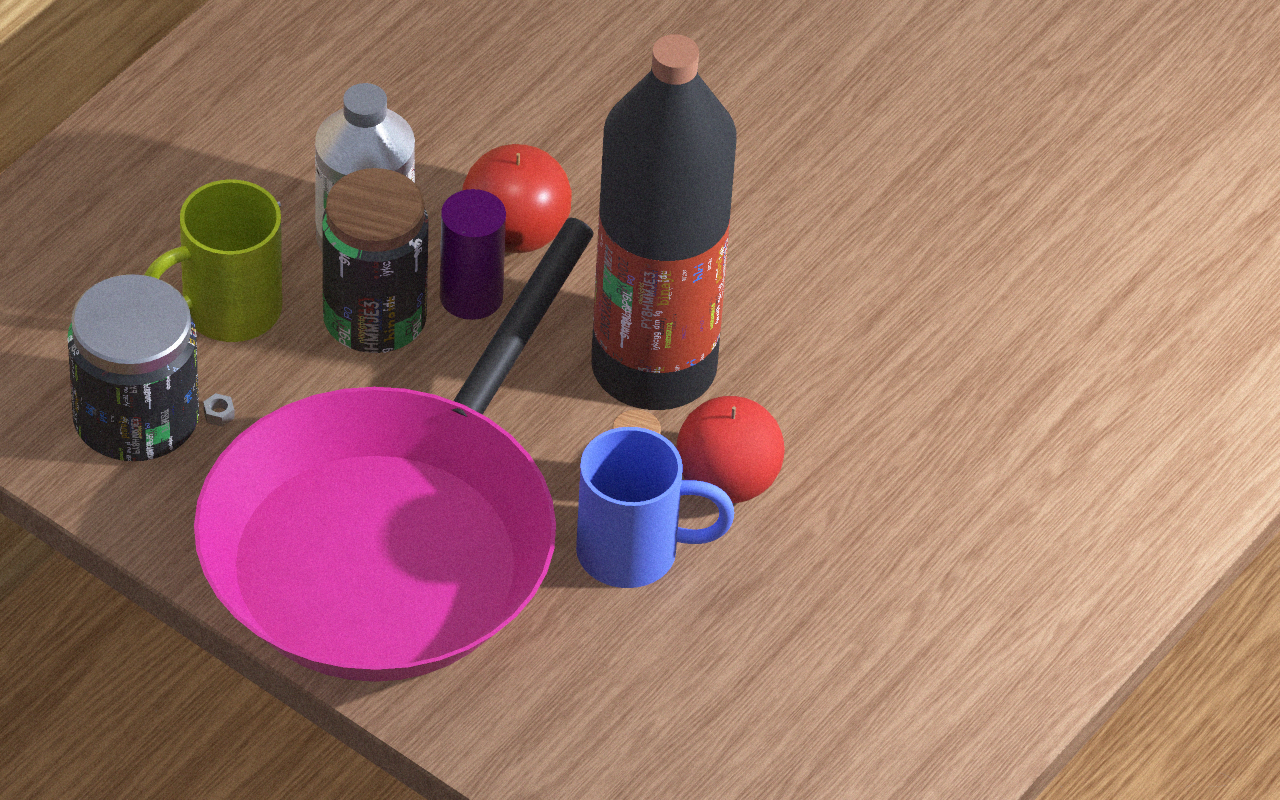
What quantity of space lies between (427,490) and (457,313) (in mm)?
161

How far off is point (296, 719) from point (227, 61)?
71.0 cm

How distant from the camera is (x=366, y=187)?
11.537 feet

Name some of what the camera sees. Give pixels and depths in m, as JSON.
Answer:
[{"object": "cylinder", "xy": [472, 254], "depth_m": 3.552}, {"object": "jar", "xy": [375, 260], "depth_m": 3.500}]

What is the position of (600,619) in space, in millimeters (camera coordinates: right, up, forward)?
(-26, -146, 3440)

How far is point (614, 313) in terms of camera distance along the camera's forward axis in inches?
137.80

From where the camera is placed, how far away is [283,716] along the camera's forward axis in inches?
167.34

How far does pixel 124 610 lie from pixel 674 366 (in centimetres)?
93.2

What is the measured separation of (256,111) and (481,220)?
0.26 metres

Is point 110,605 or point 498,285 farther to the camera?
point 110,605

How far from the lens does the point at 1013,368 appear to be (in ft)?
11.80

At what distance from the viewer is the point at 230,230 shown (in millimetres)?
3592

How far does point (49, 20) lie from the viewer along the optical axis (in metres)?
3.90

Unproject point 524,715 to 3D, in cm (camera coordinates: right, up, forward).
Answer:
(-7.6, -20.7, 338.6)

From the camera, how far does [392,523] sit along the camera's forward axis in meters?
3.48

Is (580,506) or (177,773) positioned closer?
(580,506)

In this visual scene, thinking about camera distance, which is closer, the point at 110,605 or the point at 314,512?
the point at 314,512

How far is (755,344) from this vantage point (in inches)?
141.77
